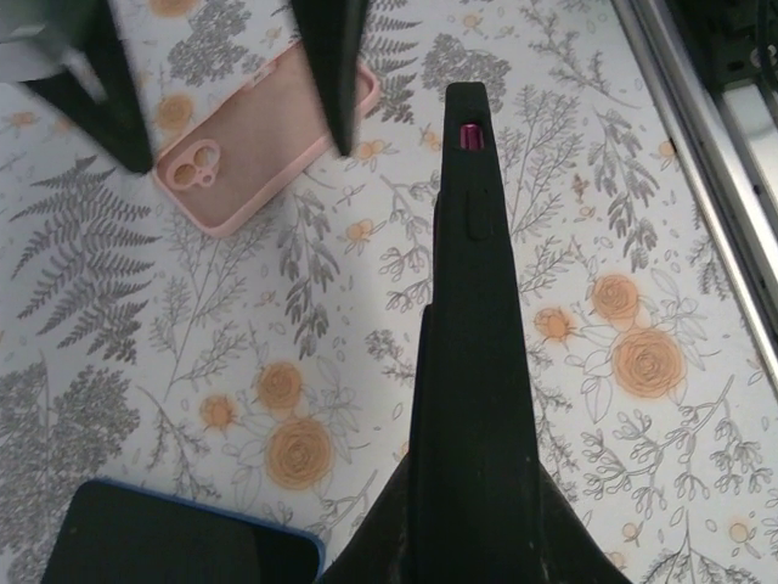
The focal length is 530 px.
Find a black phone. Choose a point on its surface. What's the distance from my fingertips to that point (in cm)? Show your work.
Where the fingertips would meet: at (470, 481), depth ≈ 9.5 cm
Black phone: at (137, 538), depth ≈ 28.2 cm
Ahead = object depth - fingertip depth = 28.2 - 9.5 = 18.7 cm
Right of the fingertips ≈ -17.6 cm
Down from the fingertips ≈ 9.9 cm
Distance = √(ahead² + right² + down²) = √(18.7² + (-17.6)² + 9.9²) = 27.5 cm
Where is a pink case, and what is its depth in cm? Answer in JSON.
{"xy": [224, 169], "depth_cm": 34.9}
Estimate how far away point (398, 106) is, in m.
0.35
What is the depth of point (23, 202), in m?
0.36
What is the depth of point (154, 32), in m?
0.39
